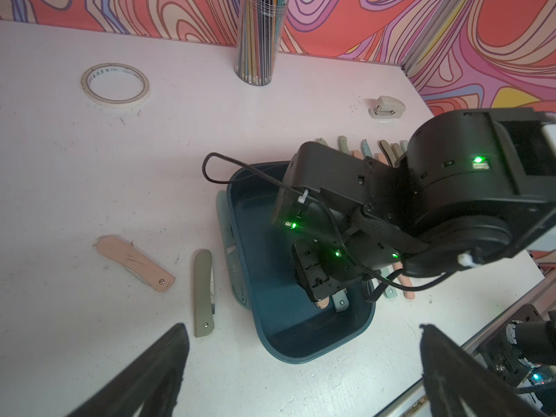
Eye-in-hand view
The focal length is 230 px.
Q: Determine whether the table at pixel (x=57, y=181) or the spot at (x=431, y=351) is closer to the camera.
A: the spot at (x=431, y=351)
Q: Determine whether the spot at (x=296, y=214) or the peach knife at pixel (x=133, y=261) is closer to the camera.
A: the spot at (x=296, y=214)
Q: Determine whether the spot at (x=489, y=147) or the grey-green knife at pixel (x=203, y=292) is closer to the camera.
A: the spot at (x=489, y=147)
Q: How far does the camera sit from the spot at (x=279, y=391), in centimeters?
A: 28.3 centimeters
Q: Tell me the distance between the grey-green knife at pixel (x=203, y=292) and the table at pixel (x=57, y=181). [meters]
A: 0.232 meters
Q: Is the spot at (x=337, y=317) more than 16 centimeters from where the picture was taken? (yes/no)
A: yes
